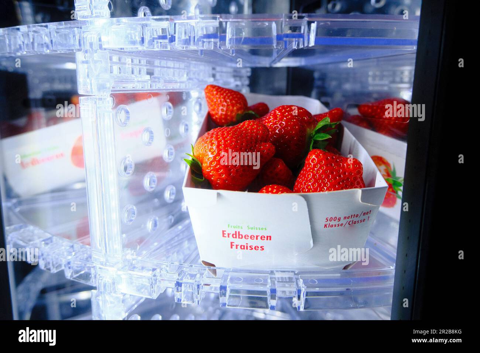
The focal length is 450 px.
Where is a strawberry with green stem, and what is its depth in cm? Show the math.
Location: (233, 150)
Opposite edges: (192, 172), (268, 138)
Apparent size = √((268 − 192)² + (172 − 138)²) = 83 px
Real size ≈ 5.8 cm
Distance = focal length × real size / apparent size = 450 × 5.8 / 83 = 31.4 cm
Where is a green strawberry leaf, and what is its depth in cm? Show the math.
Location: (195, 168)
Opposite edges: (191, 145), (199, 183)
Apparent size = √((199 − 191)² + (183 − 145)²) = 39 px
Real size ≈ 2.7 cm
Distance = focal length × real size / apparent size = 450 × 2.7 / 39 = 31.2 cm
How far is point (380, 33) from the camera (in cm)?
29.3
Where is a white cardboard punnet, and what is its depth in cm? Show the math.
Location: (285, 215)
Opposite edges: (194, 232), (384, 194)
Apparent size = √((384 − 194)² + (232 − 194)²) = 194 px
Real size ≈ 12.6 cm
Distance = focal length × real size / apparent size = 450 × 12.6 / 194 = 29.2 cm
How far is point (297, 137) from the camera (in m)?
0.35
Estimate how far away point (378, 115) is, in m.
0.41
